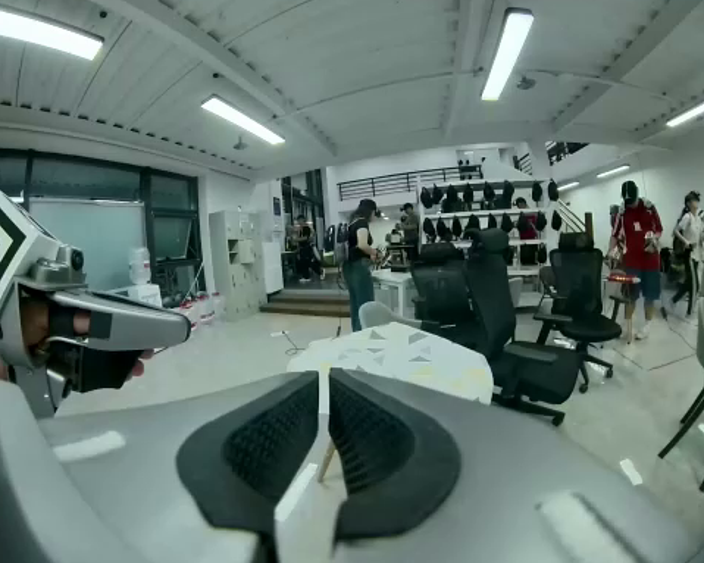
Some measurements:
Query: Please report the distance between the lens and the tablecloth at (x=394, y=356).
Result: 0.79m.
Query: Distance of the spot at pixel (x=253, y=177) from the lens?
Result: 3.62m.
Query: which one is more distant the spot at pixel (x=388, y=100) or the spot at pixel (x=187, y=263)
Result: The spot at pixel (x=187, y=263).
Query: What depth does the camera see the spot at pixel (x=379, y=363) at?
Result: 0.75m.
Query: Quick one: depth of the spot at pixel (x=190, y=199)?
Result: 2.85m.
Query: Guess how far the spot at pixel (x=384, y=122) is from the lens.
Result: 2.64m.
Query: Say the depth of the spot at pixel (x=432, y=359).
Result: 0.74m.
